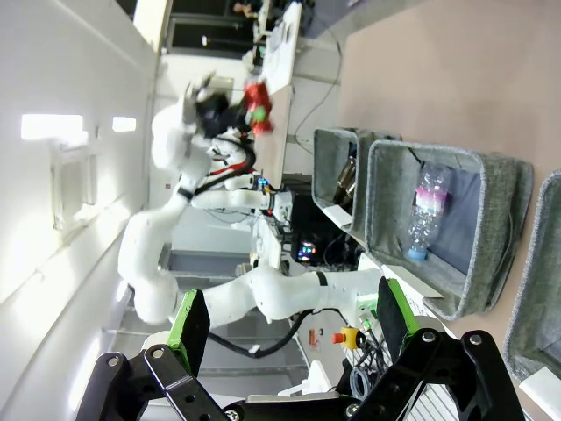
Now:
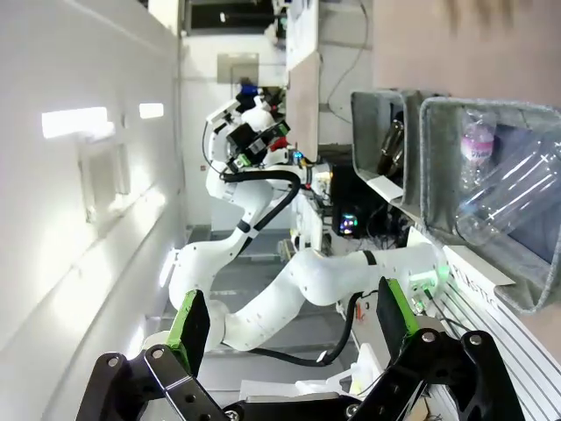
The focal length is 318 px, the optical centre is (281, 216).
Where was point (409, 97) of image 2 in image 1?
[364, 138]
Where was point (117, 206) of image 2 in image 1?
[83, 216]
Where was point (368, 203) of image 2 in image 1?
[326, 232]
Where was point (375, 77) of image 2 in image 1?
[339, 115]
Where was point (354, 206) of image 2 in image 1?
[313, 234]
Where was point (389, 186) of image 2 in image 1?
[342, 214]
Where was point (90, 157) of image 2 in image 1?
[62, 164]
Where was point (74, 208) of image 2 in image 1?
[42, 212]
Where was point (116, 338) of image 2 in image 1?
[72, 347]
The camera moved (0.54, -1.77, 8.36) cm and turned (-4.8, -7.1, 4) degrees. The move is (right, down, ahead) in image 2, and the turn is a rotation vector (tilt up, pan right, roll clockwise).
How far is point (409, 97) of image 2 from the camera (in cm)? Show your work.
Same point in image 1: (364, 138)
Lens distortion: too large to triangulate
Depth by eye: about 50.7 cm
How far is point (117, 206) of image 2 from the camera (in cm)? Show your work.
Same point in image 1: (83, 216)
Lens distortion: too large to triangulate
Depth by eye: about 291.3 cm
